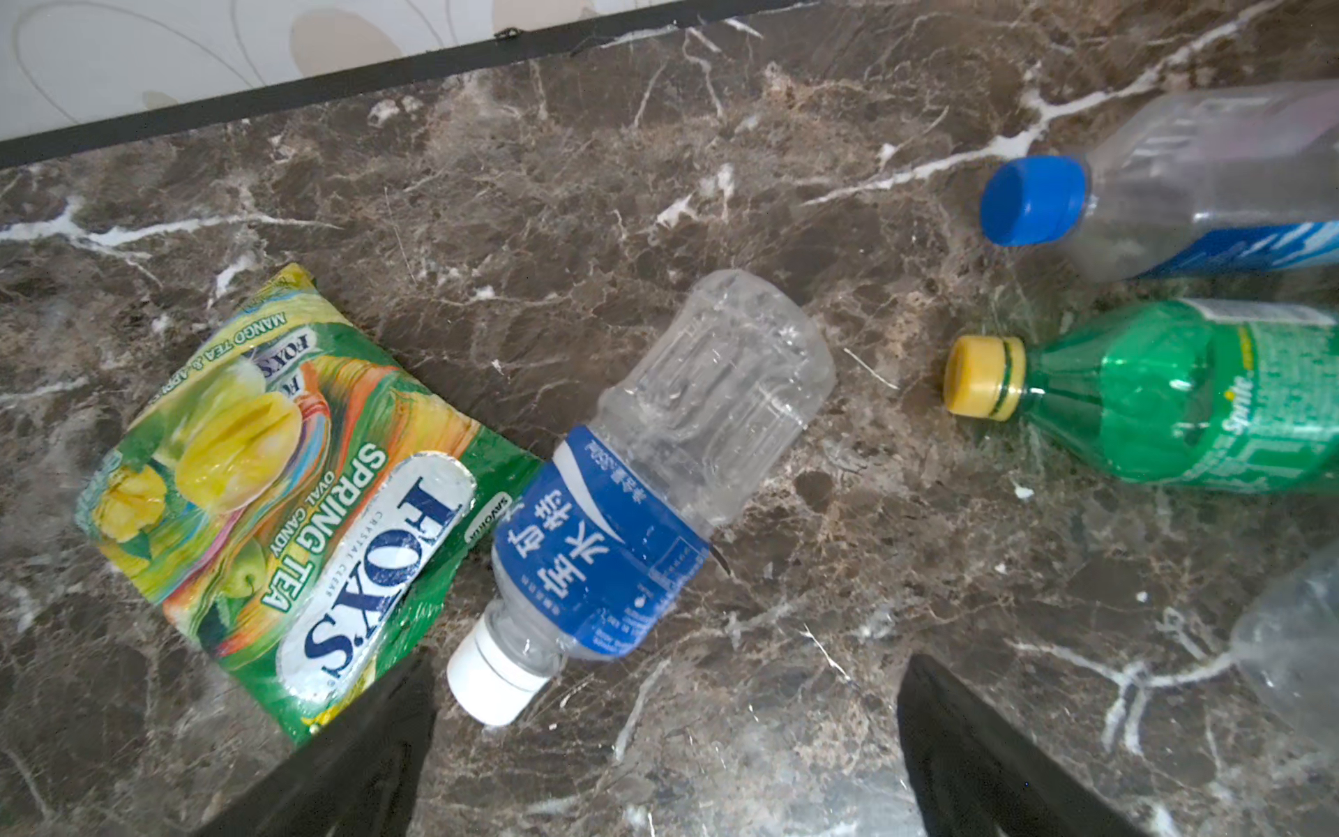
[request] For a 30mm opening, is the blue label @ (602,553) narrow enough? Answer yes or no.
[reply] No
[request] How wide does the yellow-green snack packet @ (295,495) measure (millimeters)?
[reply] 139mm wide.
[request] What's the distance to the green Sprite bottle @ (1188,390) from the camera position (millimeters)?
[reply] Looks like 149mm.
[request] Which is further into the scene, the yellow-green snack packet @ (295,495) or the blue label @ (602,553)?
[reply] The yellow-green snack packet, it's more distant.
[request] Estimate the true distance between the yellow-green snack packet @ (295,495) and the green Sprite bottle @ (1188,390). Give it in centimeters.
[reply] I'd say 31.5cm.
